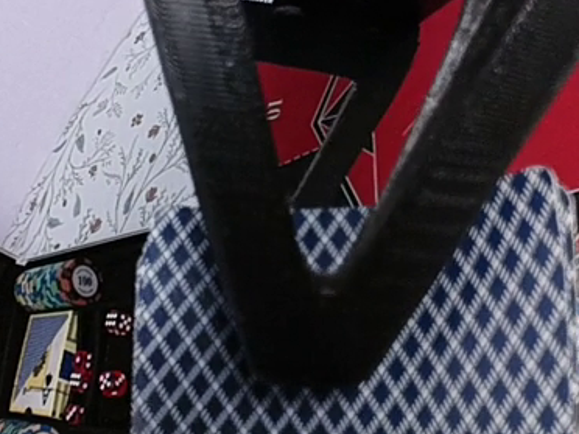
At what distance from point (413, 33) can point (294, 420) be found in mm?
125

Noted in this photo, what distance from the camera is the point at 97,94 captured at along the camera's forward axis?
0.599 meters

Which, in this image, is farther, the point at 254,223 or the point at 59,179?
the point at 59,179

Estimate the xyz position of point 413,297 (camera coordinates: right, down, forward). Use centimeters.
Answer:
(1.4, 1.0, 6.1)

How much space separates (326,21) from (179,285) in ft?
0.353

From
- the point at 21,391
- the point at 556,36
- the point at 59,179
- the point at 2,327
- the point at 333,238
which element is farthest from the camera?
the point at 59,179

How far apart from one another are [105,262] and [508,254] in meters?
0.400

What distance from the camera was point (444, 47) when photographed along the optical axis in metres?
0.354

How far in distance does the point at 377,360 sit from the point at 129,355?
0.353m

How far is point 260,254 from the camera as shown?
5.9 cm

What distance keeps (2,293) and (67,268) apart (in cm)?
9.7

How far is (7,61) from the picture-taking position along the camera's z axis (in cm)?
53.0

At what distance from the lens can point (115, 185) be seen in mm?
494

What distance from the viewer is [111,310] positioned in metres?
0.402

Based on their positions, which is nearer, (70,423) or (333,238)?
(333,238)

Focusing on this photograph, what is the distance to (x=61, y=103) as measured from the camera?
0.598 metres

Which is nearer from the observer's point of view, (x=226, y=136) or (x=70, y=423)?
(x=226, y=136)

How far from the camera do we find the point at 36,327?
16.74 inches

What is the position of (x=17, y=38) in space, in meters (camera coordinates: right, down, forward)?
(-0.314, -0.200, 0.531)

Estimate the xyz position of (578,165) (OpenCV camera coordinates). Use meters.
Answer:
(0.162, -0.027, 0.268)

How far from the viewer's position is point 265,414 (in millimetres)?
64

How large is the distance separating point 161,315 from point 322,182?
0.094m

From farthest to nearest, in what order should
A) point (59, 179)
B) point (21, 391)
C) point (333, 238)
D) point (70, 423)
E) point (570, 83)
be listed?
point (59, 179)
point (21, 391)
point (70, 423)
point (570, 83)
point (333, 238)
